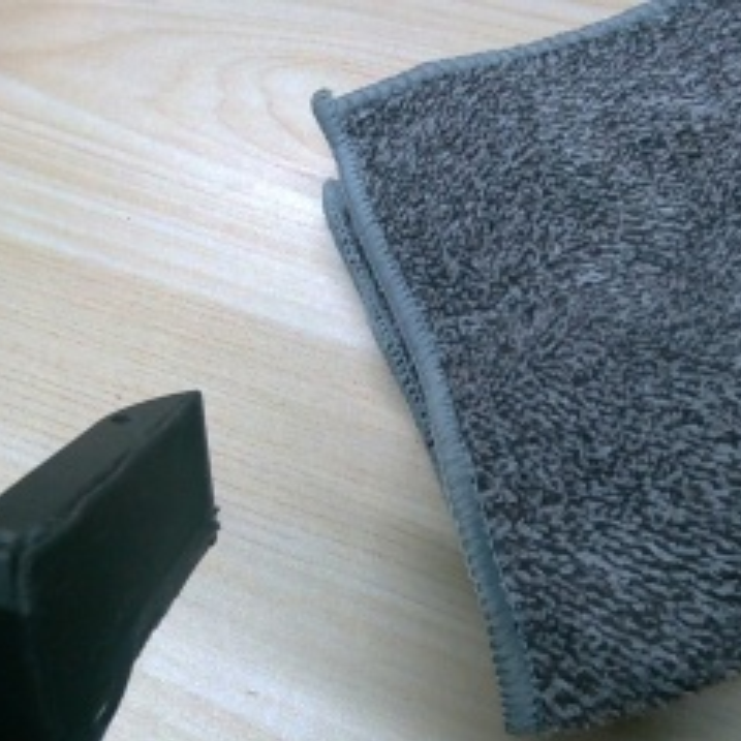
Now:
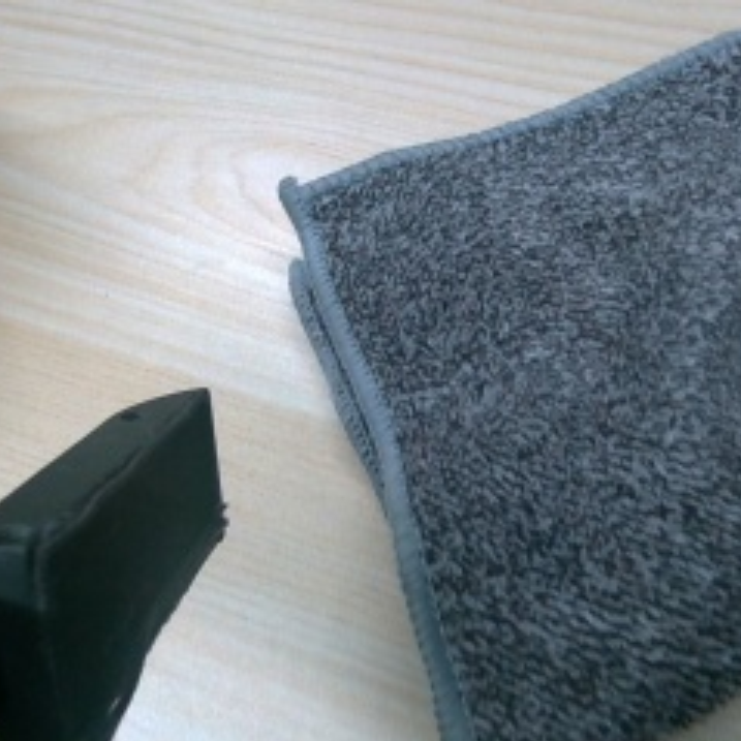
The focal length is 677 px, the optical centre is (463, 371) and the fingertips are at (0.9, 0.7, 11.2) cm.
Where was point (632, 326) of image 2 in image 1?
[695, 247]
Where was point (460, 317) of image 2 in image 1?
[507, 238]
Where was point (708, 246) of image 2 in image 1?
out of view
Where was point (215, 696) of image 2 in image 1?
[247, 629]
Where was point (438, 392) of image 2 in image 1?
[485, 316]
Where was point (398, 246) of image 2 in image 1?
[441, 163]
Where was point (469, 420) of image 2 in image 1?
[520, 342]
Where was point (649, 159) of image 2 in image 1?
[712, 73]
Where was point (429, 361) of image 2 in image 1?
[474, 283]
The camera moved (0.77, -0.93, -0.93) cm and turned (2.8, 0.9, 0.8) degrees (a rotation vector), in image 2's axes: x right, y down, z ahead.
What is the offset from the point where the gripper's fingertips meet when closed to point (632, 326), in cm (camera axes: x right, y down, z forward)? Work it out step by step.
Same point in image 1: (695, 247)
Lens distortion: small
With the camera's turn undone = (695, 247) rotated by (-2.8, -0.9, -0.8) degrees = (680, 278)
Shift in x = 680 - 632 = 48 px
Pixels from centre = 680 - 463 = 217 px
Depth = (focal length * move right - pixels from centre * move ahead) / shift = (677 * 0.77 - 217 * (-0.93)) / 48 = (521.29 - (-201.81)) / 48 = 723.1 / 48 = 15.1 cm
Right of the camera = (x - centre x) * depth / focal length = (632 - 463) * 15.1 / 677 = 3.8 cm
Down from the camera = (y - centre y) * depth / focal length = (326 - 371) * 15.1 / 677 = -1.0 cm
Offset = (right, down, depth) - fingertips = (3.8, -1.0, 15.1) - (0.9, 0.7, 11.2) = (2.9, -1.7, 3.9) cm
Between the fingers? no
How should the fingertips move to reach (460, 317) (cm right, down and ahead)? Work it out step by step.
Same point in image 1: (507, 238)
Lens distortion: small
With the camera's turn undone = (507, 238) rotated by (-2.8, -0.9, -0.8) degrees = (494, 272)
Shift in y = 272 - 317 = -45 px
Pixels from centre = 272 - 371 = -99 px
Depth = (focal length * move down - pixels from centre * move ahead) / shift = (677 * (-0.93) - (-99) * (-0.93)) / (-45) = (-629.61 - 92.07) / (-45) = -721.68 / (-45) = 16.0 cm
Right of the camera = (x - centre x) * depth / focal length = (460 - 463) * 16.0 / 677 = -0.1 cm
Down from the camera = (y - centre y) * depth / focal length = (317 - 371) * 16.0 / 677 = -1.3 cm
Offset = (right, down, depth) - fingertips = (-0.1, -1.3, 16.0) - (0.9, 0.7, 11.2) = (-1.0, -2.0, 4.8) cm
Between the fingers? no
